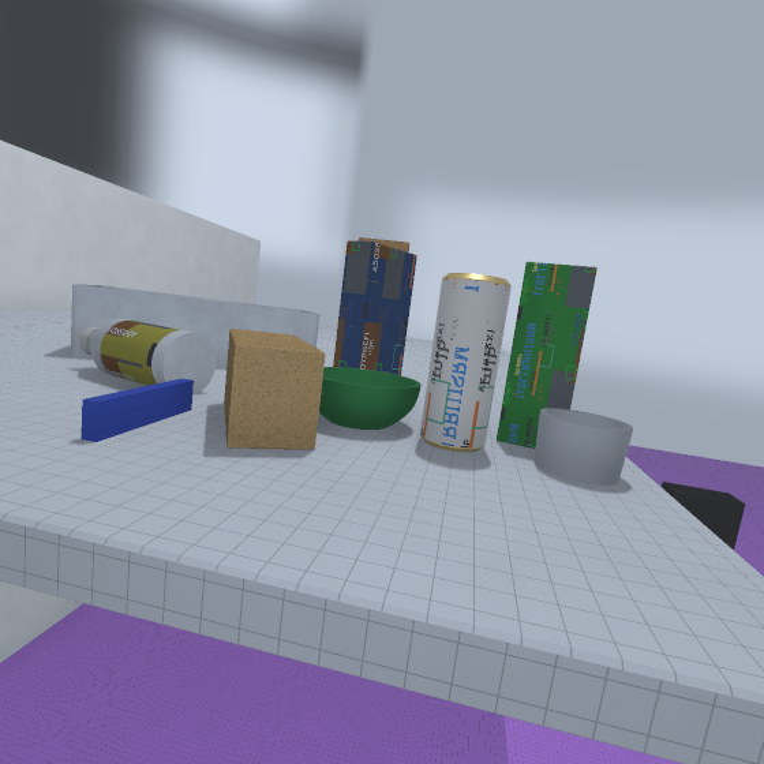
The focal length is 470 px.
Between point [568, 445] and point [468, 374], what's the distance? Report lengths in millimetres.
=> Roughly 85 mm
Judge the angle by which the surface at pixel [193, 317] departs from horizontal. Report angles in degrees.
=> Roughly 90°
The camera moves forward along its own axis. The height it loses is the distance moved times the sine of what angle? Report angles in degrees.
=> Roughly 8°
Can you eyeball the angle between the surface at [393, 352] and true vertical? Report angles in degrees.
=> Roughly 0°
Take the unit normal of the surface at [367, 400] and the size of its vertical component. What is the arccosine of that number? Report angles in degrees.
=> Roughly 79°
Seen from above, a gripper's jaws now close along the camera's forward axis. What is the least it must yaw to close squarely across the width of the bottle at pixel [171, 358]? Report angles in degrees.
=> Roughly 29°
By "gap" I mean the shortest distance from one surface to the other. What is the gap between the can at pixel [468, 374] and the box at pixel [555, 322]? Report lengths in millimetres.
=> Roughly 25 mm
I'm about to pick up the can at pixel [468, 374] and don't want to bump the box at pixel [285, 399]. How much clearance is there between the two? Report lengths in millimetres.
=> Roughly 91 mm
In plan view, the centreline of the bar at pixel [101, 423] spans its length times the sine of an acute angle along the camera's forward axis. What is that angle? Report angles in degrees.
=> Roughly 81°
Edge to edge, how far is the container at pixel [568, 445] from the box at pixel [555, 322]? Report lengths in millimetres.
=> Roughly 10 mm
